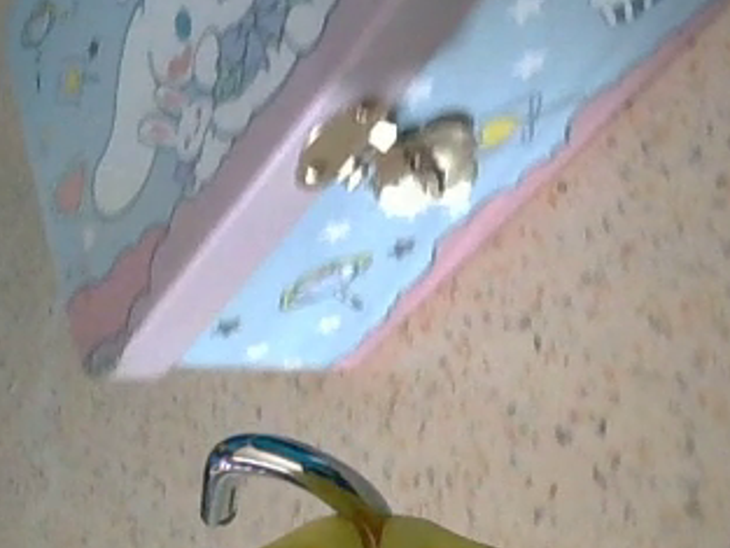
> The small gold clasp @ (390, 157) closer than 5 inches to the lens? True or false?
false
> Depth ordering question: point (148, 131) in front of the padlock @ (290, 469) relative to the camera? True or false?
false
> Is the camera closer to point (323, 469) than to point (19, 19)? True or false?
true
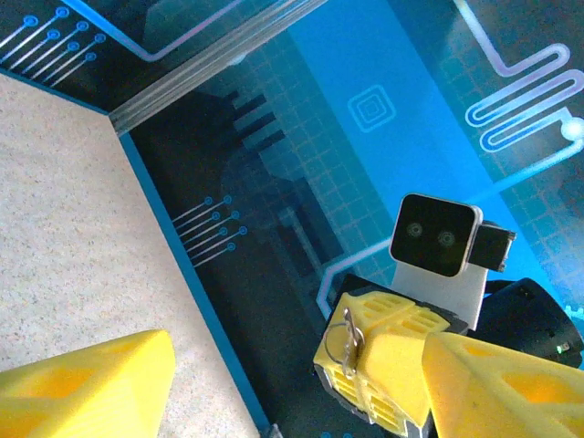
> Point (580, 144) closer than 10 inches to the lens? True or false?
false
> Depth ordering question: the key @ (350, 340) in front of point (405, 45) relative to the camera? True or false?
true
> Is the camera closer to point (99, 19) than to point (340, 349)? True or false?
false
